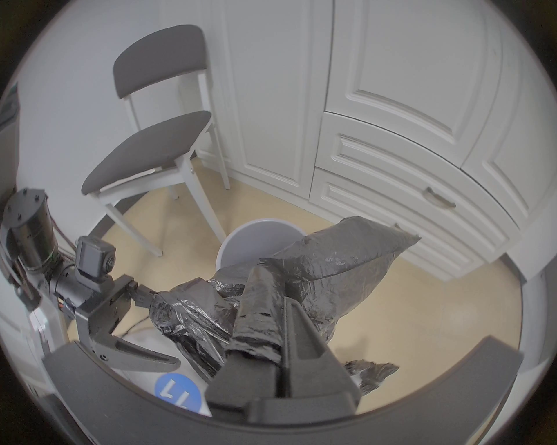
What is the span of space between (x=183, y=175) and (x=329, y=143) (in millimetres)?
409

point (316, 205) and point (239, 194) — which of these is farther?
point (239, 194)

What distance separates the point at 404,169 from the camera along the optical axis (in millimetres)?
322

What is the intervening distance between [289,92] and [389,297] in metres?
0.789

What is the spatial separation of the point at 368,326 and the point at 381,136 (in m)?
0.598

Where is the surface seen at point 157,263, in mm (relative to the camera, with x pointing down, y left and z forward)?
(182, 544, 547)

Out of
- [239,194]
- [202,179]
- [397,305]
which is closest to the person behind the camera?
[397,305]

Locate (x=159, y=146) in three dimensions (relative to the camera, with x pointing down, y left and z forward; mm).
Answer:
(-179, 280, 270)

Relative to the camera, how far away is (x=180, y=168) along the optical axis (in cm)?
28.9

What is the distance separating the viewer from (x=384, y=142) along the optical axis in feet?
1.019

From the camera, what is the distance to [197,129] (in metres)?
0.342

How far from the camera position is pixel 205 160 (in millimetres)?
869

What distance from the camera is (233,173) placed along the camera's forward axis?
827mm

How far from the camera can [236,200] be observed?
763 mm

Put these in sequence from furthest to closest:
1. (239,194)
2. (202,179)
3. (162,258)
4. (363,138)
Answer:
1. (202,179)
2. (239,194)
3. (162,258)
4. (363,138)

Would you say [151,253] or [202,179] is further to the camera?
[202,179]

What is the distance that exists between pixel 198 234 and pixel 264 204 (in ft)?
1.135

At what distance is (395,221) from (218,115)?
825 millimetres

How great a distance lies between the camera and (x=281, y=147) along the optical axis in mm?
518

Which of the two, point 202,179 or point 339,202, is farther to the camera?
point 202,179

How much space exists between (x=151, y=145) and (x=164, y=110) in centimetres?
61.7

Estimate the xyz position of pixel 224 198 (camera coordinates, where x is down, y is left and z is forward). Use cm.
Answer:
(-13.4, 28.7, 77.4)

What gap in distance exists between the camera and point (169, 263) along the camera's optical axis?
0.551m
